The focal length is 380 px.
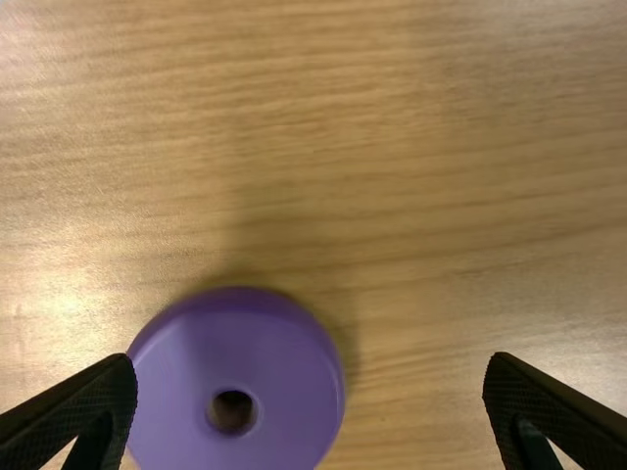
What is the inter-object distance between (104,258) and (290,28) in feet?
0.333

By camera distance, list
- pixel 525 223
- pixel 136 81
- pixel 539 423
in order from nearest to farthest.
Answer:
1. pixel 539 423
2. pixel 136 81
3. pixel 525 223

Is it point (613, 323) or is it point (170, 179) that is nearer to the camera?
point (170, 179)

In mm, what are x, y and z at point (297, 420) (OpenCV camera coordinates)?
(-3, 62, 127)

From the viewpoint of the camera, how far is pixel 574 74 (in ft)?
0.455

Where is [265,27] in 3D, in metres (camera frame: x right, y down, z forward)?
(-0.014, -0.069, 0.125)

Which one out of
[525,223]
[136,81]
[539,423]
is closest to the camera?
[539,423]

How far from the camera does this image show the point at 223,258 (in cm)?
13.6

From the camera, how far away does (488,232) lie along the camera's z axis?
145mm

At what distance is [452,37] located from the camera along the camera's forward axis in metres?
0.132

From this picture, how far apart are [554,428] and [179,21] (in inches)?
5.76

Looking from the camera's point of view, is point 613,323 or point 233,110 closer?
point 233,110

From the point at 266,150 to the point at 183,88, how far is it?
34 mm

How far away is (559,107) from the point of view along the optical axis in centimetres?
14.0

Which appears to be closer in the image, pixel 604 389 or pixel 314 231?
pixel 314 231

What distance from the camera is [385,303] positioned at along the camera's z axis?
0.478 feet

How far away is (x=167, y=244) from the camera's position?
0.438ft

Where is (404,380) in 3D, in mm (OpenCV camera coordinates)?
(39, 58, 152)

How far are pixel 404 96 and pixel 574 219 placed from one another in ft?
0.277

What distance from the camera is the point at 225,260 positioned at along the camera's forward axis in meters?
0.137

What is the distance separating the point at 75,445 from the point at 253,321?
0.178 feet

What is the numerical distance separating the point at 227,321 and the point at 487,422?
0.121 meters

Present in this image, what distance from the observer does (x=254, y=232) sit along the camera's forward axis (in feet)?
0.446
